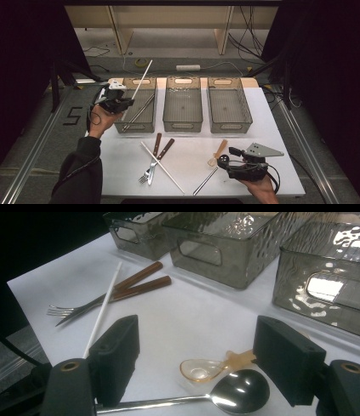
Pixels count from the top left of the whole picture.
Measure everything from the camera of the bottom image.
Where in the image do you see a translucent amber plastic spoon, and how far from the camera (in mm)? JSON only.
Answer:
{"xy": [199, 368], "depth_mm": 195}

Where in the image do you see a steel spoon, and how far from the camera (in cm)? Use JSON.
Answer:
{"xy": [239, 392], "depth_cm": 15.1}

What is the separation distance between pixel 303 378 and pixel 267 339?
0.075 ft

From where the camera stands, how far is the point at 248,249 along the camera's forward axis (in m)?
0.221

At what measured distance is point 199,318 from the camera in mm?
245

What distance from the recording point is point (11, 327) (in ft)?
4.020

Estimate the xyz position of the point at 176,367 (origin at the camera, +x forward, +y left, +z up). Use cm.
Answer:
(20.3, 0.2, -5.8)

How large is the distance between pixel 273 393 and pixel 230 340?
0.222 ft

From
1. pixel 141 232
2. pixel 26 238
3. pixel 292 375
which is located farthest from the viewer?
pixel 26 238

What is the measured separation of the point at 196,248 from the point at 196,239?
0.64 inches

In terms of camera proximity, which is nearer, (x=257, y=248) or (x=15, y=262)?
(x=257, y=248)

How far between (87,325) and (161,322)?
118 millimetres

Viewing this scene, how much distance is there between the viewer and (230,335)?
217 millimetres

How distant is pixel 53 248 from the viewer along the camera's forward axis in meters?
1.088

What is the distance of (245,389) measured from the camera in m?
0.150

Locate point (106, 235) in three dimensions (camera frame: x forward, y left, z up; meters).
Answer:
(0.534, 0.212, 0.232)

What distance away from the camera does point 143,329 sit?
0.826 ft

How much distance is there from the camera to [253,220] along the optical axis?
0.410 m

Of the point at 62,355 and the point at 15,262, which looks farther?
the point at 15,262
